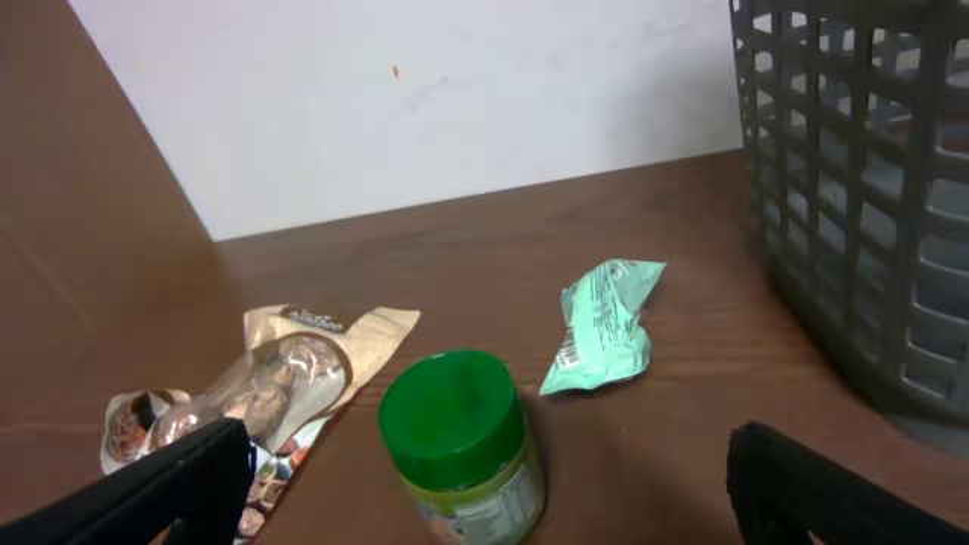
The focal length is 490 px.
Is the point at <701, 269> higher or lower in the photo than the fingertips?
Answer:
Higher
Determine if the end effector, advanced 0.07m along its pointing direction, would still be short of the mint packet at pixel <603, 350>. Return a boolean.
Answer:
True
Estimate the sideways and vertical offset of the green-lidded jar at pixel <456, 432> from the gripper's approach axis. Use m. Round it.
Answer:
left by 0.01 and down by 0.08
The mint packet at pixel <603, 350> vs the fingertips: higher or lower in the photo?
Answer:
Higher
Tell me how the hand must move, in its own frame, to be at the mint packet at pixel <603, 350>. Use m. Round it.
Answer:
right by 0.07, down by 0.10 and forward by 0.17
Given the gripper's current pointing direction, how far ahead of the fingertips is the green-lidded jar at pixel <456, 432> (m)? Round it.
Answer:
0.09
